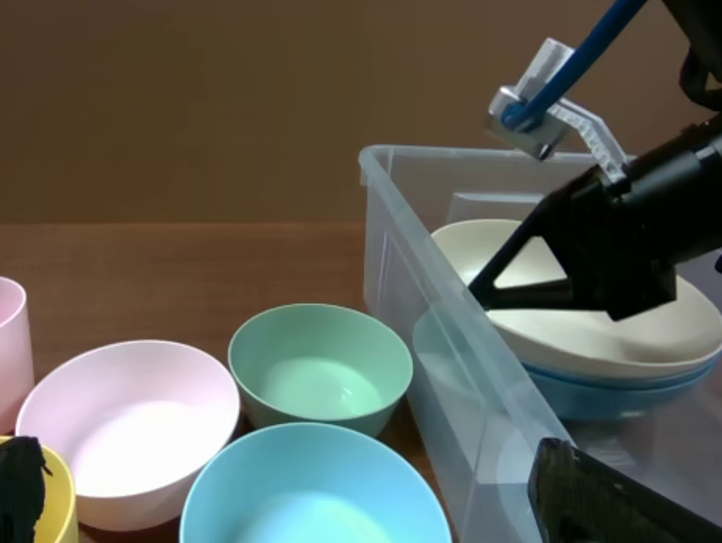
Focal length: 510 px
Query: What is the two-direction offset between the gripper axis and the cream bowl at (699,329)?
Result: 28.3 cm to the right; 10.9 cm down
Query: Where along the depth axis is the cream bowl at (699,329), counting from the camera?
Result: 34.7 cm
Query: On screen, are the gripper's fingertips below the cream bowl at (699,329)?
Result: yes
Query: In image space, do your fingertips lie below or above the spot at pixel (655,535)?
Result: above
